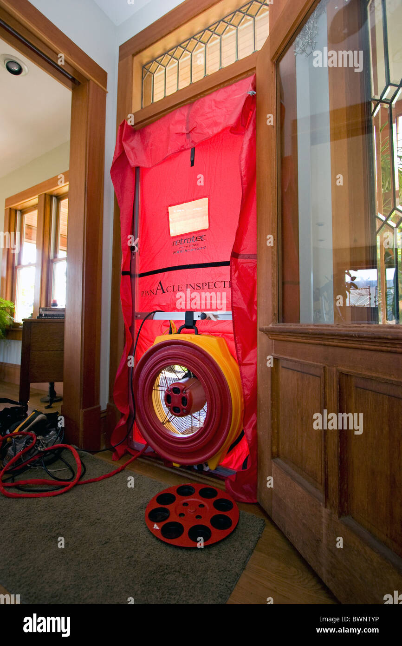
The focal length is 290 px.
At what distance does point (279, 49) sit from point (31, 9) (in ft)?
4.68

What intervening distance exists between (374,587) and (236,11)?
8.61 ft

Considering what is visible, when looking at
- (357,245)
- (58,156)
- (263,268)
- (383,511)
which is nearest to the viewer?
(383,511)

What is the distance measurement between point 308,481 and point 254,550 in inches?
12.4

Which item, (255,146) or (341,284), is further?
(255,146)

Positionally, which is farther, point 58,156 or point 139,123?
point 58,156

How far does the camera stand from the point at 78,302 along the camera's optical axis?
189cm

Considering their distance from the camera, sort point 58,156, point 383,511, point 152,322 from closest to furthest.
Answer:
point 383,511
point 152,322
point 58,156

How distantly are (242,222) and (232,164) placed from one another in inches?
14.3

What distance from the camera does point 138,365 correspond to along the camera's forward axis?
1.57 meters

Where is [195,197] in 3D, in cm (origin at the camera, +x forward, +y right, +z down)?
(163, -3, -71)

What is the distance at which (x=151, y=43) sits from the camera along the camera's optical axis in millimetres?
1931

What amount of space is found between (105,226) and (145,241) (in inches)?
15.6

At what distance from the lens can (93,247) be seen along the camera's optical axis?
1923 millimetres

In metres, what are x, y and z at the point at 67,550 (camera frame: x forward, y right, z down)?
(1.01, -0.47, 0.80)

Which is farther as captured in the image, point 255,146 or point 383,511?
point 255,146

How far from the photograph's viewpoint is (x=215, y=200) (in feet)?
5.11

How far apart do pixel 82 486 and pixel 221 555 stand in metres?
0.78

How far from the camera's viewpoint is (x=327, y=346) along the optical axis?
91 centimetres

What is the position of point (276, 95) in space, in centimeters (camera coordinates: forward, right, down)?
(128, 34, -101)

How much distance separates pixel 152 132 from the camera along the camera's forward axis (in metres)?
1.80

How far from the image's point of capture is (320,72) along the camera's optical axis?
114 cm

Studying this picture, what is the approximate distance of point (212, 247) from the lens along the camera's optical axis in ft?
5.16
